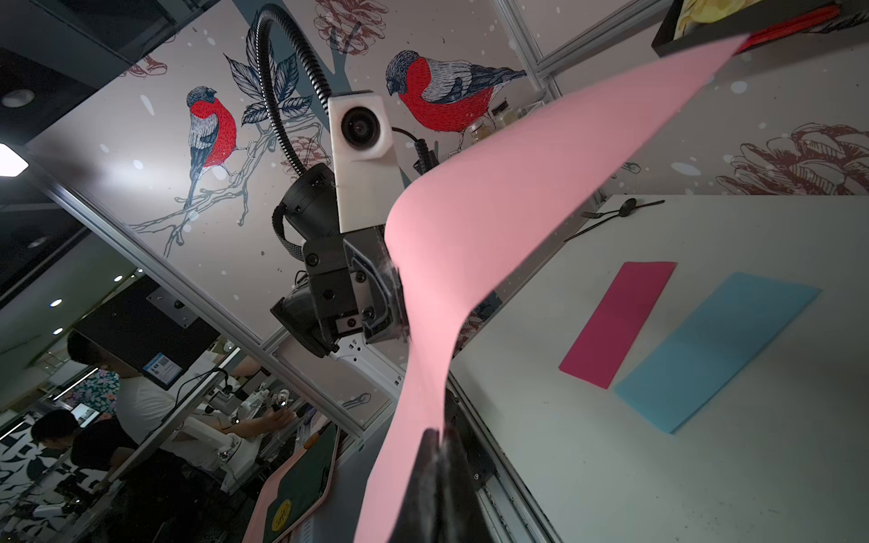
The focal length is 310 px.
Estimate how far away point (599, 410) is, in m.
0.522
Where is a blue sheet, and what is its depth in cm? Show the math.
Position in the image: (752, 306)
Edges: (640, 414), (778, 281)
Apparent size = √((778 - 640)² + (414 - 281)²) = 192 px
True size ≈ 29.8 cm
Depth = focal length · true size / apparent size = 310 · 29.8 / 192 = 48.1 cm
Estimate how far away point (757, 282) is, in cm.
50.4
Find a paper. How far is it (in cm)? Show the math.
Position in the image: (593, 360)
Edges: (598, 305), (640, 329)
Apparent size = √((640 - 598)² + (329 - 305)²) = 48 px
True size ≈ 9.5 cm
Depth = focal length · true size / apparent size = 310 · 9.5 / 48 = 61.4 cm
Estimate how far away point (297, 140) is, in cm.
73.0
